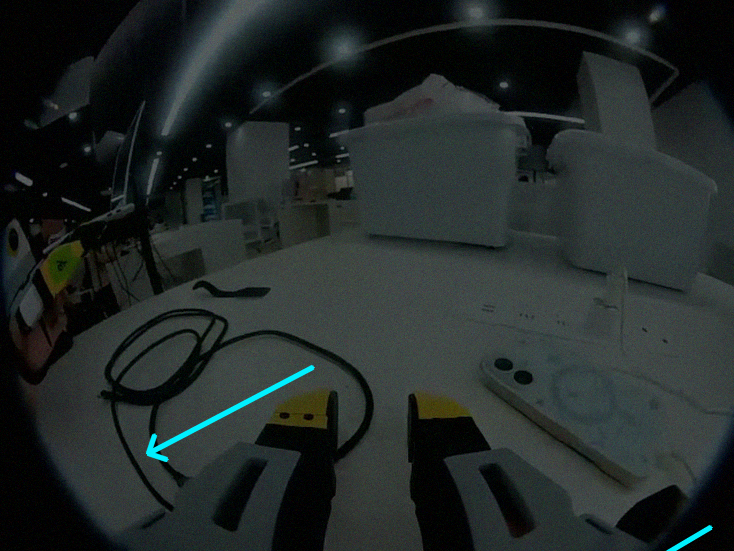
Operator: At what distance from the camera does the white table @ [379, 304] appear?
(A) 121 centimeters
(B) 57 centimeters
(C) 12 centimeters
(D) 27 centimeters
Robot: D
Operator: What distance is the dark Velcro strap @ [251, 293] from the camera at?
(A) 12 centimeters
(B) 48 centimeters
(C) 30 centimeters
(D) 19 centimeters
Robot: C
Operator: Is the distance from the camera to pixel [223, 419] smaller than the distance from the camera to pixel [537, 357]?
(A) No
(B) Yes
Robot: B
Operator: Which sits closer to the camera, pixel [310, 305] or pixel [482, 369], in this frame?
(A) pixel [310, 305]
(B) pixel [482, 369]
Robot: B
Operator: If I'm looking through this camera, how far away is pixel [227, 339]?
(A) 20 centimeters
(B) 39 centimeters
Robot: A
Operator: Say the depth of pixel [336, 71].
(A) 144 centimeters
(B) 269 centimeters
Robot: B
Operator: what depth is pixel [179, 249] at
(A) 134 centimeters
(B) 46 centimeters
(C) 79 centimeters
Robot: A
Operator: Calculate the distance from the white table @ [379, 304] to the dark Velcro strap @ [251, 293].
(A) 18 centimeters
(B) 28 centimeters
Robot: A
